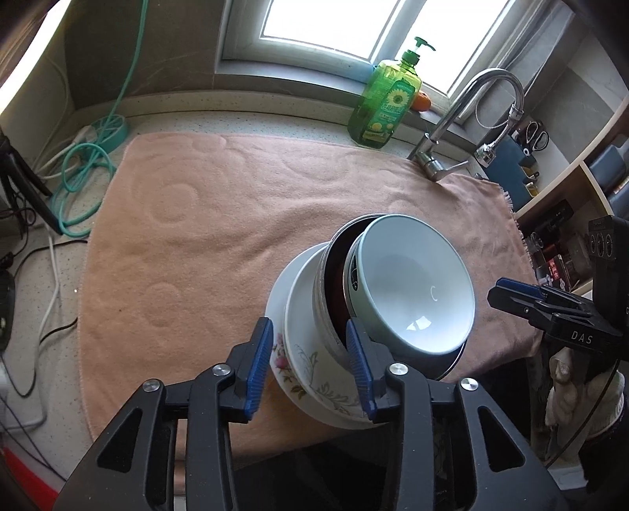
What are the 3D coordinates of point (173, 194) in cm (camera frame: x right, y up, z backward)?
(-17.0, 8.3, -25.9)

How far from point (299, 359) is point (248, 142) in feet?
1.048

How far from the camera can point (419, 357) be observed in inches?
4.92

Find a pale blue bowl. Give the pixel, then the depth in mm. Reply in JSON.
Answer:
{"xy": [412, 283], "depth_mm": 180}

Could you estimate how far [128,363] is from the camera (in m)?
0.168

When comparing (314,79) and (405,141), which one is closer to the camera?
(314,79)

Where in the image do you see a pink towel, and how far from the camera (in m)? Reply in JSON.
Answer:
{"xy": [216, 220], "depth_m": 0.260}

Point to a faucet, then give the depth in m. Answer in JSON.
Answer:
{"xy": [449, 118], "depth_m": 0.352}

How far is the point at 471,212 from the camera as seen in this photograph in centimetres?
44.9

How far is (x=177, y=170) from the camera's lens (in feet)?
0.904

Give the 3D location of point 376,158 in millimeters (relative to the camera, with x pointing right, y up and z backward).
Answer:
(125, 193, -416)

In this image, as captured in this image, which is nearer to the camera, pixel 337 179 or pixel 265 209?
pixel 265 209

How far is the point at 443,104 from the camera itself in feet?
1.952

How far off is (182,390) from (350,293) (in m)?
0.107

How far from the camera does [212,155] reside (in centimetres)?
30.5

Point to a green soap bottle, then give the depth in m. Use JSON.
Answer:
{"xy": [385, 102], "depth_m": 0.380}

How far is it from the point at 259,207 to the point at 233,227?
44 mm

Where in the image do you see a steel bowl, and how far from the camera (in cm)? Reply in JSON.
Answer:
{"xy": [326, 283], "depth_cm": 15.7}

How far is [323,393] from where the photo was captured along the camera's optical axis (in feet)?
0.579

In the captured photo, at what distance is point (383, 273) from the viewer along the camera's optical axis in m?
0.169

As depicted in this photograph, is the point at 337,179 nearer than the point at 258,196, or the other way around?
the point at 258,196

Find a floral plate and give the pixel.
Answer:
(277, 346)

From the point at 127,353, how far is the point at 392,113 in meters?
0.567
